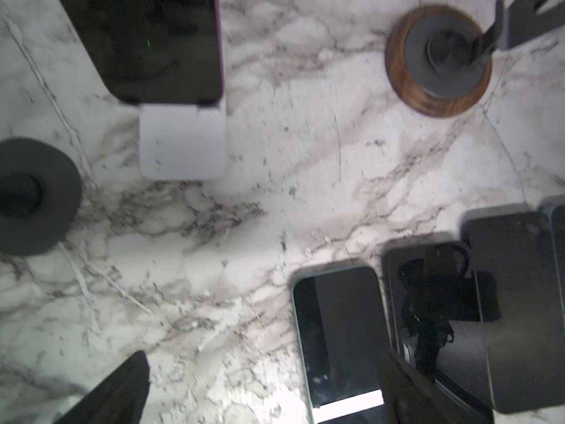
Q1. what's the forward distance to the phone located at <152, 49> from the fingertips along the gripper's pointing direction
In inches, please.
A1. About 3.6 inches

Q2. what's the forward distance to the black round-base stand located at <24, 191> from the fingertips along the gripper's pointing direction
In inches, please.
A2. About 4.5 inches

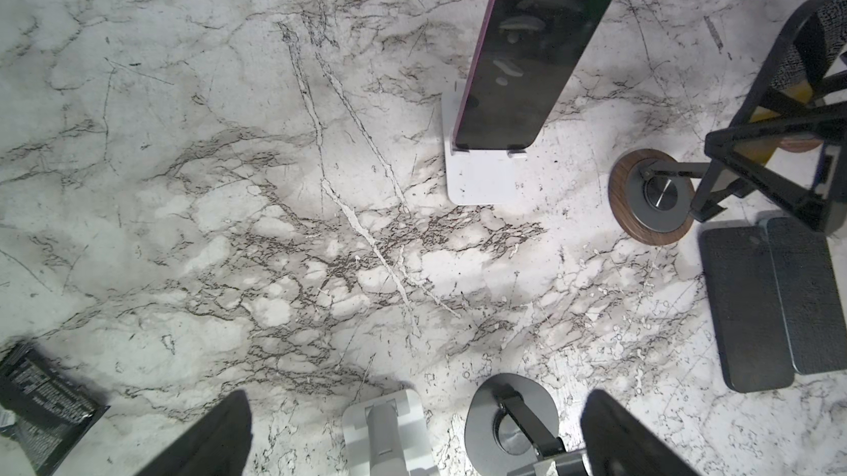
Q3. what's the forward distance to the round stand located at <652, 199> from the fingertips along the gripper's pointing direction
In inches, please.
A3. About 9.5 inches

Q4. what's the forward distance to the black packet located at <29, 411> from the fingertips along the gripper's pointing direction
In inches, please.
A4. About 3.8 inches

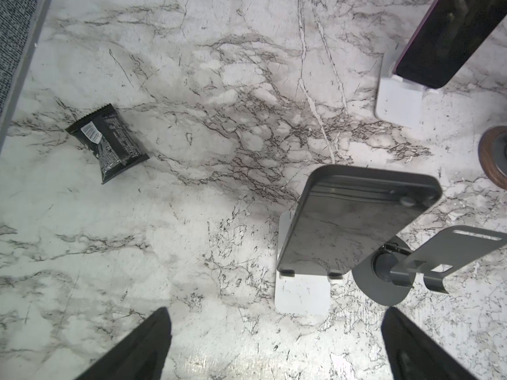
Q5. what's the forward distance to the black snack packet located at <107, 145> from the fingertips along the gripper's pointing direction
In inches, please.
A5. About 7.2 inches

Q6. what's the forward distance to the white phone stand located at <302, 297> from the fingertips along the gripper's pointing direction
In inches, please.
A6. About 4.6 inches

